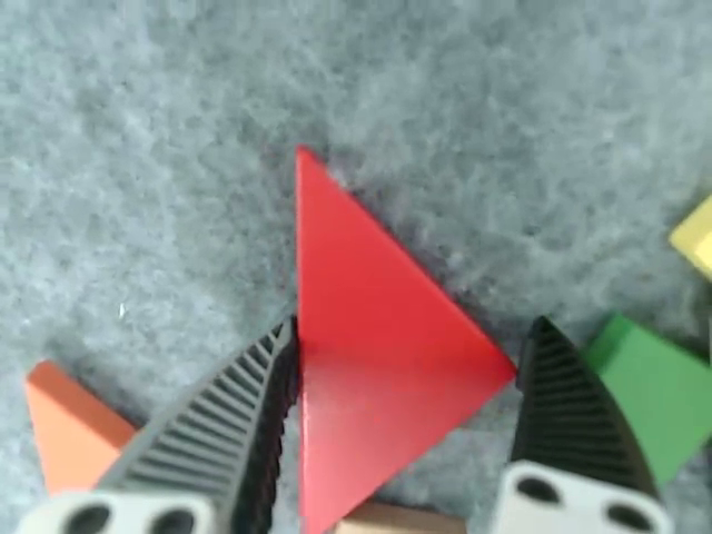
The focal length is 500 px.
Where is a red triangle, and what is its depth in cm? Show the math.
Pixel: (398, 366)
Edges: (300, 340), (486, 337)
Apparent size = √((486 - 300)² + (340 - 337)²) = 186 px
Physical size ≈ 4.1 cm
Depth = focal length × physical size / apparent size = 500 × 4.1 / 186 = 11.0 cm
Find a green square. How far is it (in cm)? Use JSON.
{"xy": [659, 384], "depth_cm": 11.2}
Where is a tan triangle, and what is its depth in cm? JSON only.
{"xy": [80, 434], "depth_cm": 11.2}
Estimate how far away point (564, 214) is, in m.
0.108
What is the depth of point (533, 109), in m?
0.101
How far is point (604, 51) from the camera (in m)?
0.098
